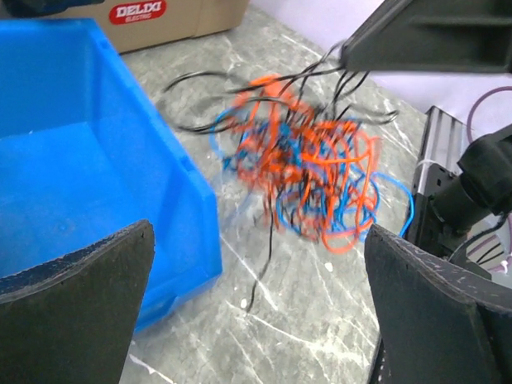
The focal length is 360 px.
L/R of the blue bin at pixel (59, 162) w.r.t. gripper: Left
